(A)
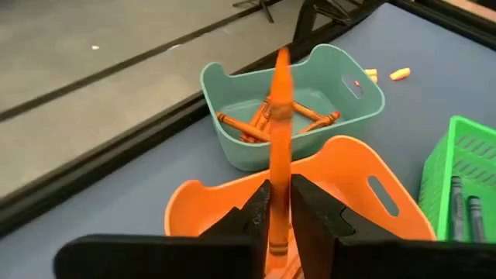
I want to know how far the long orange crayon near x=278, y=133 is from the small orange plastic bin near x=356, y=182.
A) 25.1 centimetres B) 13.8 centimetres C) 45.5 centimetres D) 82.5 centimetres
B)
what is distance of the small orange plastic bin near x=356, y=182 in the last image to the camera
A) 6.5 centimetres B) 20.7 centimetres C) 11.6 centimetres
B)
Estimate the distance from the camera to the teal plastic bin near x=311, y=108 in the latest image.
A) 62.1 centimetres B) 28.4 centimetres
B)
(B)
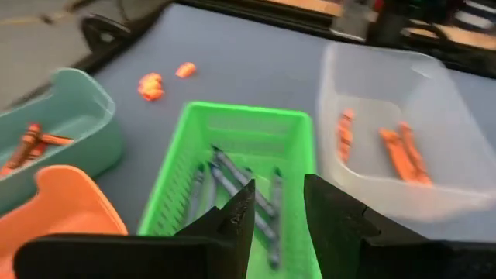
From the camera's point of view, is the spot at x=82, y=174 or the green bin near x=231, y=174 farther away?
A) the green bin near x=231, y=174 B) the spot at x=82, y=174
A)
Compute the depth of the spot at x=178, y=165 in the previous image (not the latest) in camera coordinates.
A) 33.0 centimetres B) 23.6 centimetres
B)
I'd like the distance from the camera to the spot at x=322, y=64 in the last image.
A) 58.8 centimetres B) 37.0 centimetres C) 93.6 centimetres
B)
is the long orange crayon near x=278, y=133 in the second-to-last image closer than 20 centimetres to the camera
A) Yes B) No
A)
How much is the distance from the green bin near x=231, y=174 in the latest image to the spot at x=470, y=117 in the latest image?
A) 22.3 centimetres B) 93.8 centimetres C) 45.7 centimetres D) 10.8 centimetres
A)
